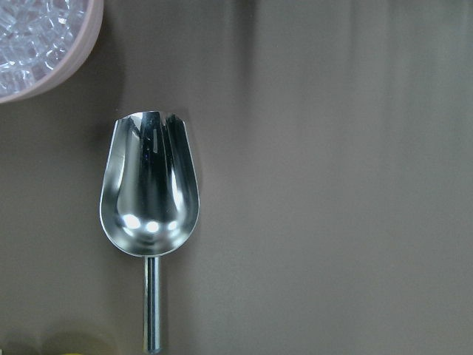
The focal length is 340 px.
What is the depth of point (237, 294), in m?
0.385
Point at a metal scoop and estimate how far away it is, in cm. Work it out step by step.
Position in the image: (150, 194)
Edges: (102, 224), (187, 238)
Size in pixels = √((187 - 102)² + (238 - 224)²) = 86 px
Physical size ≈ 8.3 cm
Depth = focal length · physical size / size in pixels = 340 · 8.3 / 86 = 32.8 cm
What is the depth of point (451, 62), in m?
0.364
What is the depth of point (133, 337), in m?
0.387
